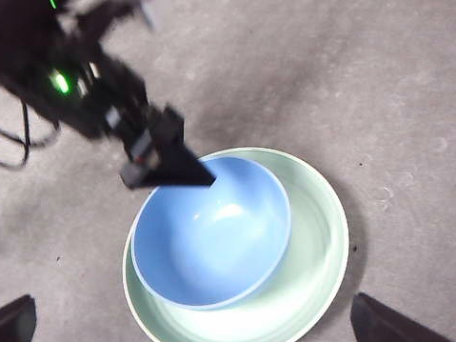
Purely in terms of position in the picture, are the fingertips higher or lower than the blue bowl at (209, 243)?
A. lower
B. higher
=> A.
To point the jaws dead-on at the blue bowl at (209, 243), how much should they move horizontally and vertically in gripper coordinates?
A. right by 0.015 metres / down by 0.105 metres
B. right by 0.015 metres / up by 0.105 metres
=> A.
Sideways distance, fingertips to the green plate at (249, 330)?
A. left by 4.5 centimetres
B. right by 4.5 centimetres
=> B.
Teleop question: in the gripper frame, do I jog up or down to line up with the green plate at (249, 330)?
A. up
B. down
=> B.
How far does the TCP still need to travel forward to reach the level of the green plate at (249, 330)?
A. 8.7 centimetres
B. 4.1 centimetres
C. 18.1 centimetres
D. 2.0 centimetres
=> C.
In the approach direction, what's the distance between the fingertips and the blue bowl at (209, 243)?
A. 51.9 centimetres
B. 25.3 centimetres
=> B.
